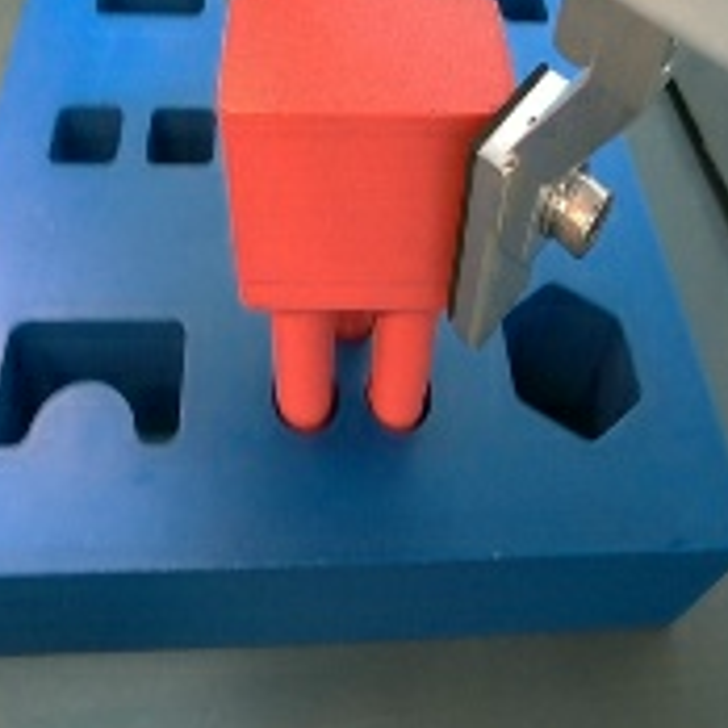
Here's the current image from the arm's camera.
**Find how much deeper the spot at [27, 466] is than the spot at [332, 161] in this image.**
5.0 centimeters.

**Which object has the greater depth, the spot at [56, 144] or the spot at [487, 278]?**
The spot at [56, 144].

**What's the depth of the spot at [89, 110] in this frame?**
22.5 centimeters.

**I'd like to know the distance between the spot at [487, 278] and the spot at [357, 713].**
11.9 centimeters.

